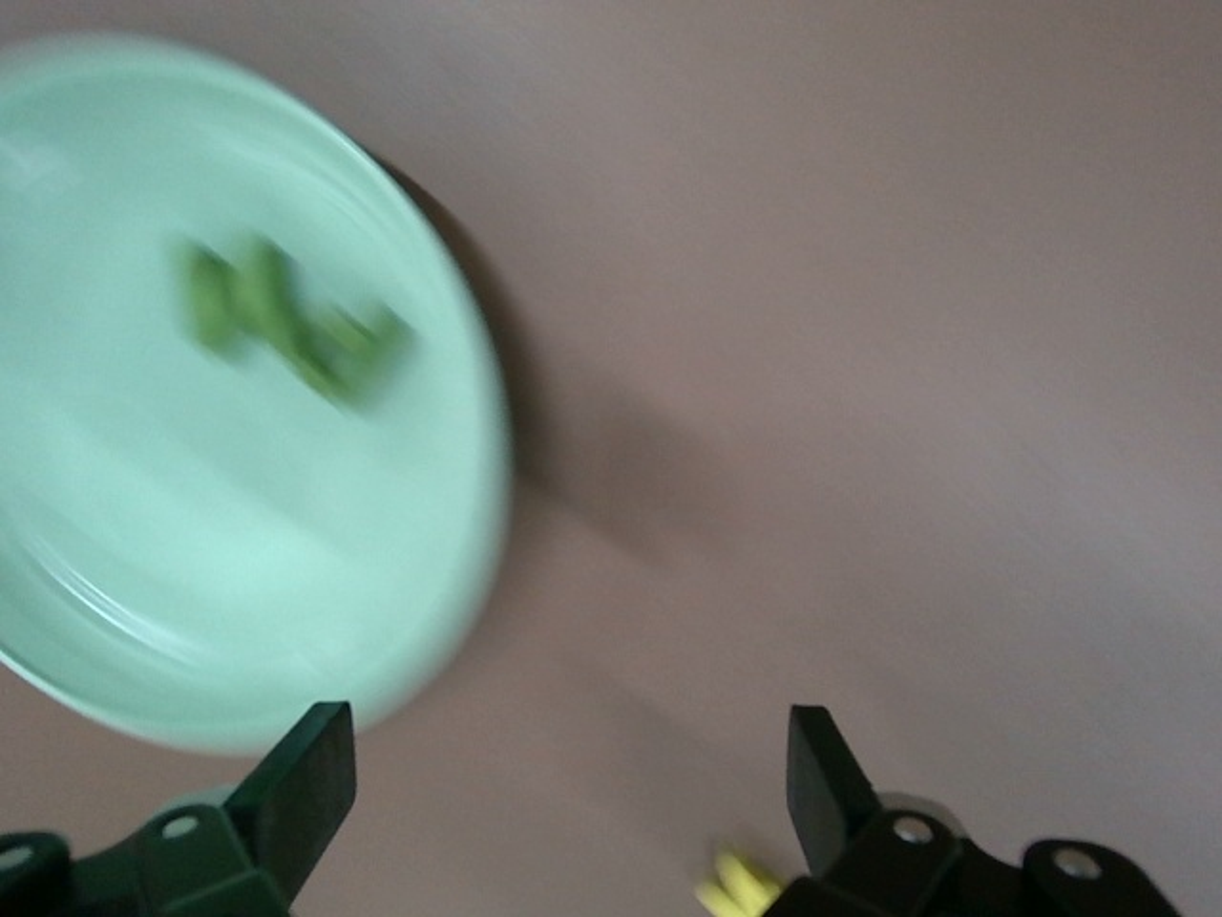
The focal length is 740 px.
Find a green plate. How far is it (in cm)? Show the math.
Location: (230, 402)
Opposite edges: (255, 77), (255, 753)
Size in pixels = 753 - 77 = 676 px
Real size: about 19.4 cm
Distance from the camera = focal length * real size / size in pixels = 740 * 19.4 / 676 = 21.2 cm
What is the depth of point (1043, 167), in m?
0.193
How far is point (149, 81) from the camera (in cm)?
19.7
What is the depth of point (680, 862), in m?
0.253
